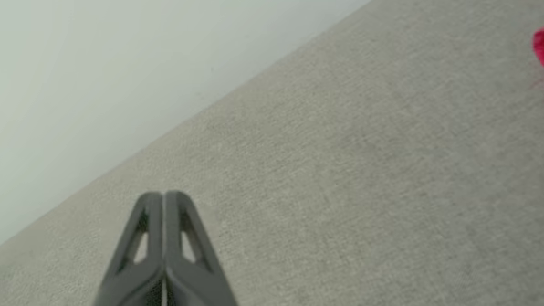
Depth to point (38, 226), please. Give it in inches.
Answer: 20.4
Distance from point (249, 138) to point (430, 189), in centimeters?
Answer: 16.1
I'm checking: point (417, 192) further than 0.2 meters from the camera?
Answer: Yes
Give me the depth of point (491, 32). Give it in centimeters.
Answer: 32.4
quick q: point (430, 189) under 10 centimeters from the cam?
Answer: No
